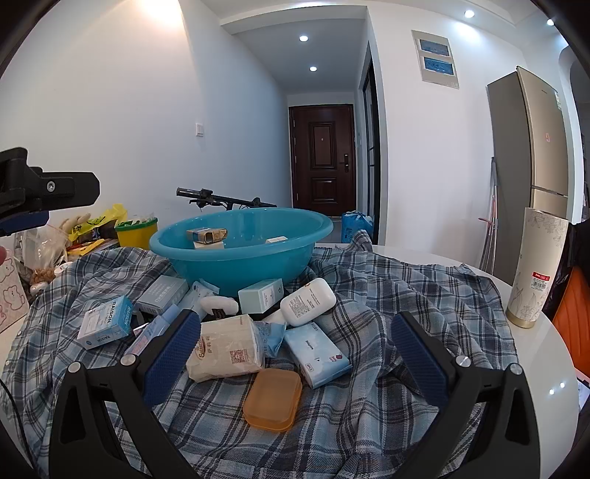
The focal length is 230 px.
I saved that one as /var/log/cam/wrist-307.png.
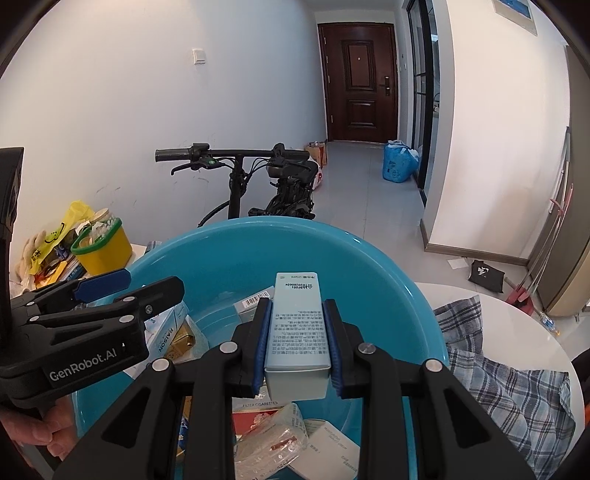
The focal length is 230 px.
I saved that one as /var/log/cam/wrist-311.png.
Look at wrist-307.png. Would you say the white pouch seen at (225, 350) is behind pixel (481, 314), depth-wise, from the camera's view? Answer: no
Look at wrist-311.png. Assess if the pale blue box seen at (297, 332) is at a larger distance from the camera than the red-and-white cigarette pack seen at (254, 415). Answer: no
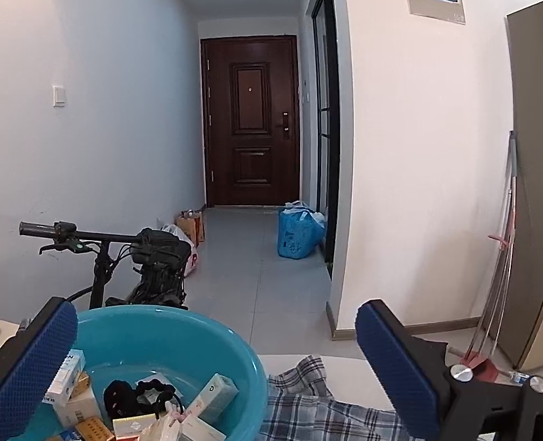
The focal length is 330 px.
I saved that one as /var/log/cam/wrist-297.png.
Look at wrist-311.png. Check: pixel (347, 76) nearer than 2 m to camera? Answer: no
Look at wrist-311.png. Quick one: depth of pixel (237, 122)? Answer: The distance between the lens and pixel (237, 122) is 1.26 m.
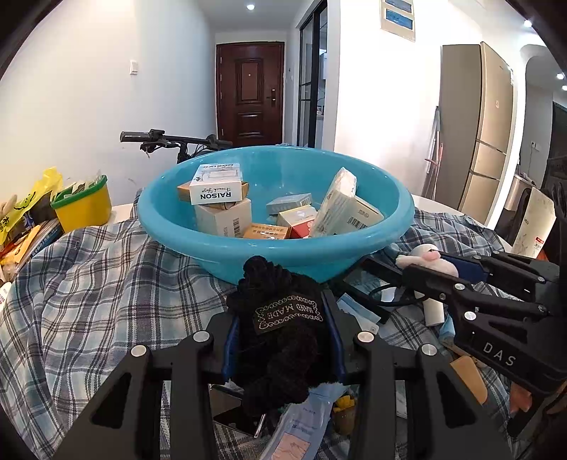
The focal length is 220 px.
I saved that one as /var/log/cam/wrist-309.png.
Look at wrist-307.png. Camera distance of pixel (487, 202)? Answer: Pixel (487, 202) has a depth from the camera of 1.28 m.
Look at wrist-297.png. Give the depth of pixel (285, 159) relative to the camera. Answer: The camera depth at pixel (285, 159) is 4.13 m.
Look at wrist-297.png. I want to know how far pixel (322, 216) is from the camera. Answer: Relative to the camera, pixel (322, 216) sits at a depth of 2.85 m.
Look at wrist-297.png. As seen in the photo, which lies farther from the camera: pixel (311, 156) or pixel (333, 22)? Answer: Of pixel (311, 156) and pixel (333, 22), the camera is farther from pixel (311, 156).
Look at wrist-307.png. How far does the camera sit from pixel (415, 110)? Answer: Judging by eye, pixel (415, 110) is 1.21 m from the camera.
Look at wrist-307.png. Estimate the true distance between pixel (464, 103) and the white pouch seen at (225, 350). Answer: Straight-line distance, pixel (464, 103) to the white pouch seen at (225, 350): 1.97 m.
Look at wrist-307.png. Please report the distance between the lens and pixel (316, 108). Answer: The range from the camera to pixel (316, 108) is 3.66 m.
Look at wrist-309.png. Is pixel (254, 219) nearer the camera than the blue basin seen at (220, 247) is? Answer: no
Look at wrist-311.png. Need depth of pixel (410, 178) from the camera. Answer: Pixel (410, 178) lies at roughly 2.27 m from the camera.
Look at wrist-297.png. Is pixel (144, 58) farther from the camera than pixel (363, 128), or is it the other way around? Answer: Comparing pixel (144, 58) with pixel (363, 128), the object at greater depth is pixel (144, 58).
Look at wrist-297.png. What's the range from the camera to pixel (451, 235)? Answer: Looking through the camera, pixel (451, 235) is about 1.54 m away.
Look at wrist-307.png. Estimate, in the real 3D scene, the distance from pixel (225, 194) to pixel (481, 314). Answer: The 3D distance between pixel (225, 194) and pixel (481, 314) comes to 1.84 m.
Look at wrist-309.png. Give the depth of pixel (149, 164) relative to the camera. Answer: Pixel (149, 164) has a depth from the camera of 1.18 m.
